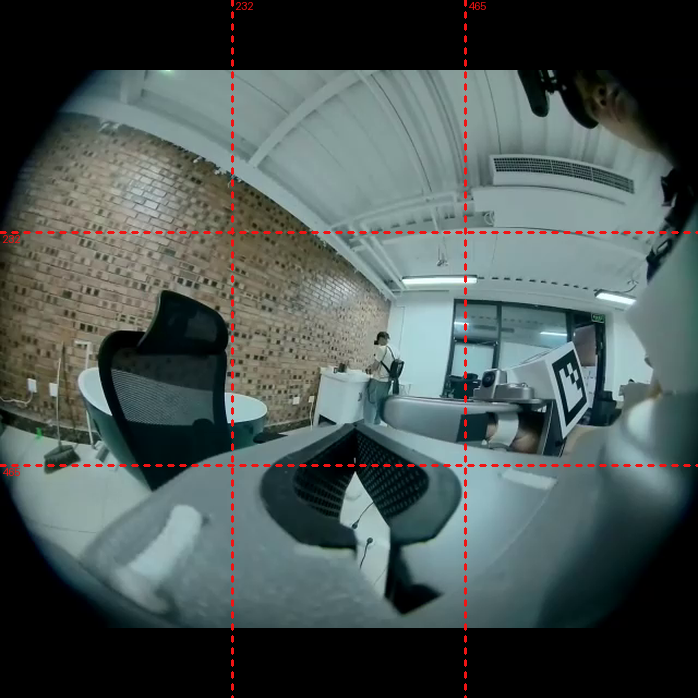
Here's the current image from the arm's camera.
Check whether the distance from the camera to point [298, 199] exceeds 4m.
No
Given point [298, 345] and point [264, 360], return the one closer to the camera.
point [264, 360]
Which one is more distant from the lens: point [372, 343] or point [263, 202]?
point [372, 343]
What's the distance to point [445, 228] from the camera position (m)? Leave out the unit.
1.6
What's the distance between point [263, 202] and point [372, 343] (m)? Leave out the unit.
2.7
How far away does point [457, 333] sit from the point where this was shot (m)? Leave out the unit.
2.9
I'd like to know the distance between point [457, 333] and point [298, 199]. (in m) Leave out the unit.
3.4
